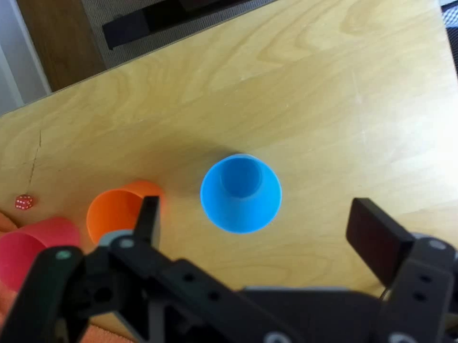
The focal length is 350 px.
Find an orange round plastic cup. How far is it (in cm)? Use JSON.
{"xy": [109, 212], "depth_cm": 39.5}
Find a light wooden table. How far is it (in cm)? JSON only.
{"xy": [333, 95], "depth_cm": 37.6}
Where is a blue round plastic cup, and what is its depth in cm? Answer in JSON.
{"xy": [241, 209], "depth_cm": 38.4}
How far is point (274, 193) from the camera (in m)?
0.343
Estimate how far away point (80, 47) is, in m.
1.226
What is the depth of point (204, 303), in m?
0.081
